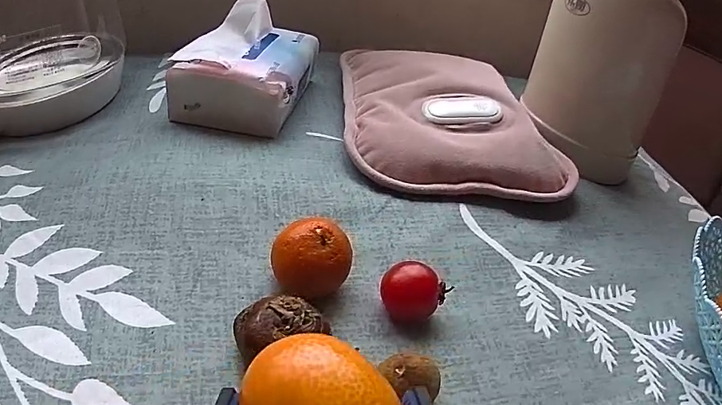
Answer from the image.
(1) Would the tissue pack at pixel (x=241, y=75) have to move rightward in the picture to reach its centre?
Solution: yes
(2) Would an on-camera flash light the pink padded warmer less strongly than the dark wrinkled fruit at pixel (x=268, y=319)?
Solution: yes
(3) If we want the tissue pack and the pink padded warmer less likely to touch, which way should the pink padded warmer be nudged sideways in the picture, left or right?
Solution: right
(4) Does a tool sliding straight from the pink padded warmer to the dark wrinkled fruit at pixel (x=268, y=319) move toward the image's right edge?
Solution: no
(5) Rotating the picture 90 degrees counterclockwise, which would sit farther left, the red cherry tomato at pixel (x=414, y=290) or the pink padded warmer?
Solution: the pink padded warmer
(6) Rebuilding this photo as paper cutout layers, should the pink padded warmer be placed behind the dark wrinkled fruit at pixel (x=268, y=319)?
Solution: yes
